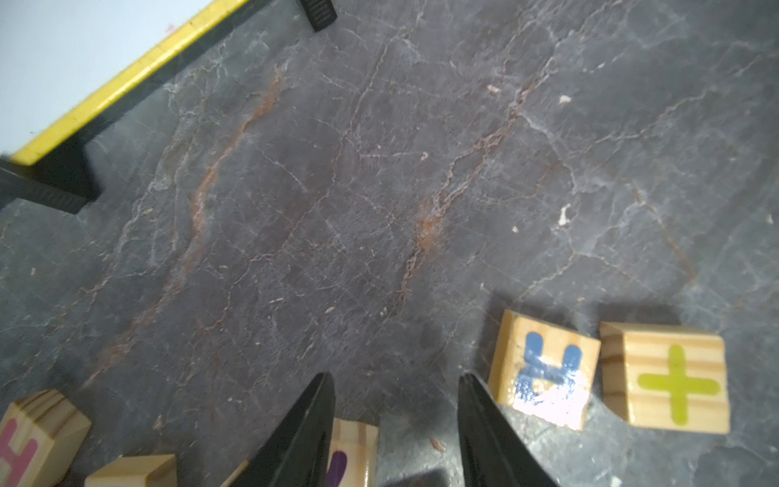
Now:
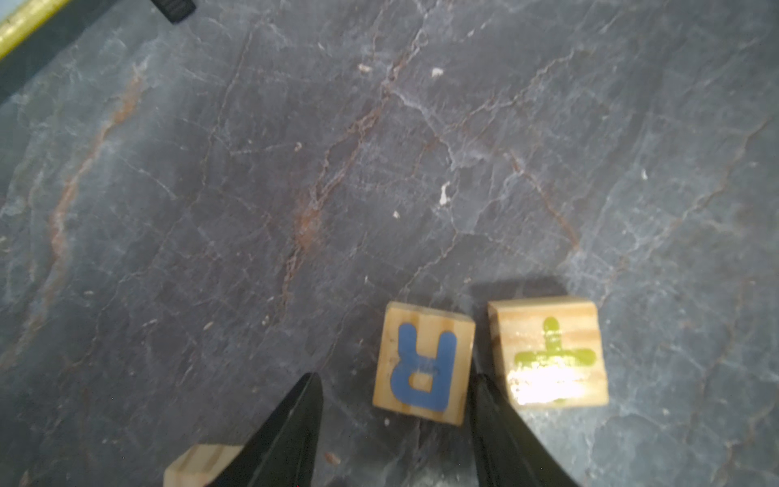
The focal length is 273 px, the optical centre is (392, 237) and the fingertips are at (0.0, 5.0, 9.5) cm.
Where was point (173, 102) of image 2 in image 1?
[309, 103]
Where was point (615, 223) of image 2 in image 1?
[735, 263]
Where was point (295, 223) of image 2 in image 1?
[417, 226]
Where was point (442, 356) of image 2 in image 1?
[567, 368]
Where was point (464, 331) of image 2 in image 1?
[589, 347]
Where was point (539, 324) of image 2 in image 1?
[664, 350]
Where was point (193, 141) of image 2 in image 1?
[326, 141]
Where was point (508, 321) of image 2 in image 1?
[633, 344]
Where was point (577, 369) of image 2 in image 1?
[699, 397]
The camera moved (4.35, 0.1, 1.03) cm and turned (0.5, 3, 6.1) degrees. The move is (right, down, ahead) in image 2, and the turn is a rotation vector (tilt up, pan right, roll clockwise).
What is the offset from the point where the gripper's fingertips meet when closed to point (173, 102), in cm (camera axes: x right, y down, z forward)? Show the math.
Match in image 1: (309, 103)
Lens distortion: small
Corrected for the turn = (309, 103) rotated by (-0.5, -3, -6.1) degrees = (280, 114)
Disparity in x = 280 - 173 = 107 px
Pixels from centre = 280 - 392 = -112 px
Depth = (focal length · move right - pixels from centre · move ahead) / disparity = (273 · 4.35 - (-112) · 1.03) / 107 = (1187.55 - (-115.36)) / 107 = 1302.91 / 107 = 12.2 cm
Right of the camera ≈ -9.9 cm
Down from the camera ≈ -5.6 cm
Offset = (right, down, depth) - fingertips = (-9.9, -5.6, 12.2) - (0.0, 5.0, 9.5) = (-9.9, -10.6, 2.7) cm
If I closed now, would that point be between the fingertips? no
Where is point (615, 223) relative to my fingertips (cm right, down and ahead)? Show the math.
Match in image 1: (735, 263)
Lens distortion: small
Corrected for the turn = (735, 263) rotated by (-0.5, -3, -6.1) degrees = (701, 230)
Disparity in x = 701 - 615 = 86 px
Pixels from centre = 701 - 392 = 309 px
Depth = (focal length · move right - pixels from centre · move ahead) / disparity = (273 · 4.35 - 309 · 1.03) / 86 = (1187.55 - 318.27) / 86 = 869.28 / 86 = 10.1 cm
Right of the camera = (x - centre x) · depth / focal length = (615 - 392) · 10.1 / 273 = 8.3 cm
Down from the camera = (y - centre y) · depth / focal length = (223 - 237) · 10.1 / 273 = -0.5 cm
Offset = (right, down, depth) - fingertips = (8.3, -0.5, 10.1) - (0.0, 5.0, 9.5) = (8.3, -5.5, 0.6) cm
If I closed now, would that point be between the fingertips? no
